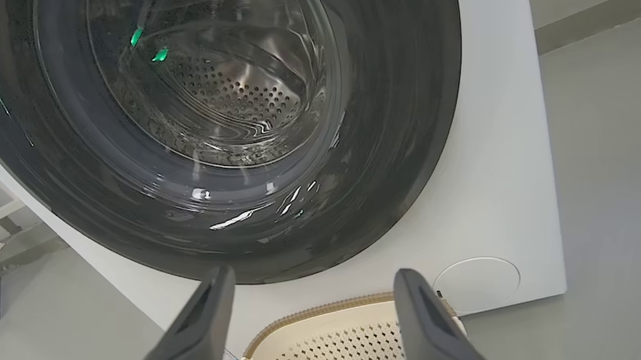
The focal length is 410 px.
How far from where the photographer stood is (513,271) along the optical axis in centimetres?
48.9

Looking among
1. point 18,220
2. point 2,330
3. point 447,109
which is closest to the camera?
point 447,109

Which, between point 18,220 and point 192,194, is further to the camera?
point 18,220

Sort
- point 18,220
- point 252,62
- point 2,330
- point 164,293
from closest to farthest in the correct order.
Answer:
1. point 252,62
2. point 164,293
3. point 2,330
4. point 18,220

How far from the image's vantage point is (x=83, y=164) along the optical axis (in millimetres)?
431

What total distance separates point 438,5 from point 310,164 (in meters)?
0.191

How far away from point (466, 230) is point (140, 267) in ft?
1.362

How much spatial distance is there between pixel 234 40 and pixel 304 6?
9.3 cm

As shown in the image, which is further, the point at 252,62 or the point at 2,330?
the point at 2,330

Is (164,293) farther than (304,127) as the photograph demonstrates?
Yes

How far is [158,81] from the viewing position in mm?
437

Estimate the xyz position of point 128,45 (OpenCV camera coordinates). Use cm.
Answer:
(-19.3, -13.5, 41.1)

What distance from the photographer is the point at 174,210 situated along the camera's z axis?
45.6cm

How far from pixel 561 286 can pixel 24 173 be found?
63.3cm

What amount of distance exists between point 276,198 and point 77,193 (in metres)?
0.222

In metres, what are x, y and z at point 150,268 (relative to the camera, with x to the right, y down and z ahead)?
(-0.205, 0.108, 0.476)

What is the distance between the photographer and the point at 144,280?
21.36 inches

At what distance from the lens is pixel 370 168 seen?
1.251 feet

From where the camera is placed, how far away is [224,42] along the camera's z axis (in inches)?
16.18

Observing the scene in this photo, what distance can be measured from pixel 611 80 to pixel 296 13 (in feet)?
2.510

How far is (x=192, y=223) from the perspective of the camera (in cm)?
45.4

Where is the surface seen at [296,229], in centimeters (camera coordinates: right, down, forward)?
(-2.6, 5.4, 43.1)

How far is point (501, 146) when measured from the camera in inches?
15.69
